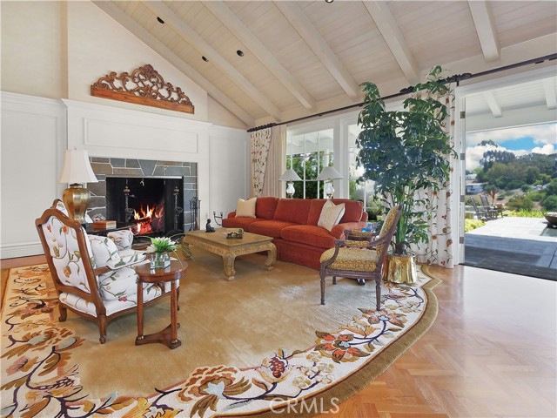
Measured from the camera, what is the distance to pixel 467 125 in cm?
643

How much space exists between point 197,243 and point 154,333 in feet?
6.30

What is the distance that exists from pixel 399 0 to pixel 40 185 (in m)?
6.03

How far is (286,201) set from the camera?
17.7 feet

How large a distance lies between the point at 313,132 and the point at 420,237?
3.41 meters

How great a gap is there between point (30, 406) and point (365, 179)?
3.81 meters

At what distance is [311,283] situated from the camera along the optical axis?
11.4 feet

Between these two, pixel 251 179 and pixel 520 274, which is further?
pixel 251 179

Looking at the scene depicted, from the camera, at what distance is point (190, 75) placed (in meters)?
6.37

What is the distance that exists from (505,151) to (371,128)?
172 inches

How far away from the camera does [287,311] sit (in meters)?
2.67

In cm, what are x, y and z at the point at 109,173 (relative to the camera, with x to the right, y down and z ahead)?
(-312, -65, 532)

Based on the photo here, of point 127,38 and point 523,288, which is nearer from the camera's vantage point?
point 523,288

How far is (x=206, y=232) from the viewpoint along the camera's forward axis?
173 inches

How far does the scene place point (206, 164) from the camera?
22.0ft

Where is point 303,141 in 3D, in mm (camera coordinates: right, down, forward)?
(567, -1542, 6609)

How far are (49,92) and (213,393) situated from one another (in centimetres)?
568

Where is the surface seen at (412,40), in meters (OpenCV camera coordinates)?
(1.86, -2.34, 4.02)

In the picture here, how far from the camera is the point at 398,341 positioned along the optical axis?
2.16 m

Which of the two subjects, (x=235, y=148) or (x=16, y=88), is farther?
(x=235, y=148)

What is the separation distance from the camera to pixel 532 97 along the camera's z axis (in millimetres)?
5258

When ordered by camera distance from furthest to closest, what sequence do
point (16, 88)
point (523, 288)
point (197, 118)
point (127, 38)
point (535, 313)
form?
1. point (197, 118)
2. point (127, 38)
3. point (16, 88)
4. point (523, 288)
5. point (535, 313)

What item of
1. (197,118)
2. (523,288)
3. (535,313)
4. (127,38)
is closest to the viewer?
(535,313)
